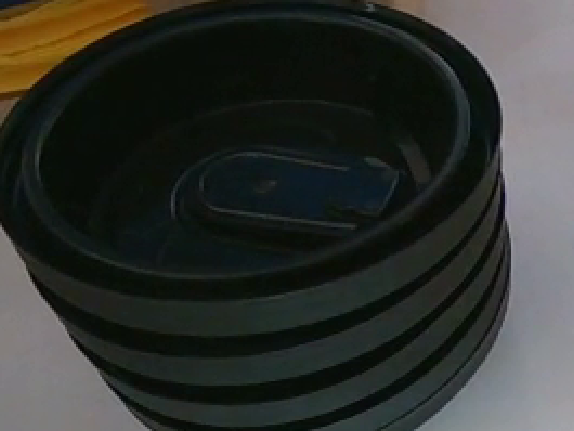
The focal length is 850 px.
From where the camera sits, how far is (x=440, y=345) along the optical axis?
149mm

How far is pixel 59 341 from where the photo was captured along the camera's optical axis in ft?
0.727

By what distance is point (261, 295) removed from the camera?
5.03 inches

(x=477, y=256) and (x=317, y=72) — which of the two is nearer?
(x=477, y=256)

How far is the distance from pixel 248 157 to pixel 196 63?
0.075 feet

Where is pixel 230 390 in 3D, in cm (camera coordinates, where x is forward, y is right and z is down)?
(14.3, -0.9, 2.9)

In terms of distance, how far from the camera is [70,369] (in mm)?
214

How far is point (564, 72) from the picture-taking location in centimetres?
24.4

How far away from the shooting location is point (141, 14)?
231mm

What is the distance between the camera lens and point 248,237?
16.4cm

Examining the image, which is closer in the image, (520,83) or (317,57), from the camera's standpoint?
(317,57)

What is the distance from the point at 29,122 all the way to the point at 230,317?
6.2 cm

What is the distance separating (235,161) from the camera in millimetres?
180

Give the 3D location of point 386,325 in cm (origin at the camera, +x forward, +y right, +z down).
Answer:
(13.8, 1.6, 1.8)

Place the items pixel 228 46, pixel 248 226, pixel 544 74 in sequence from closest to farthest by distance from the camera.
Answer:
pixel 248 226 → pixel 228 46 → pixel 544 74

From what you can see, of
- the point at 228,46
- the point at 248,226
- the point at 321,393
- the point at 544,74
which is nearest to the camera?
the point at 321,393

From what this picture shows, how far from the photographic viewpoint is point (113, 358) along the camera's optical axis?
0.149m

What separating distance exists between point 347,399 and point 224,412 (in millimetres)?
21

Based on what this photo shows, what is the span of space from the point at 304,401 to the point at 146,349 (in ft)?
0.088

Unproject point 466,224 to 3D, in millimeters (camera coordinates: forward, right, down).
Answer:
(138, 29, 1)

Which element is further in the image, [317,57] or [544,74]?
[544,74]

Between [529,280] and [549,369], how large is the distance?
2.6cm

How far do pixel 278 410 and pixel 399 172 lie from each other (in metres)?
0.053
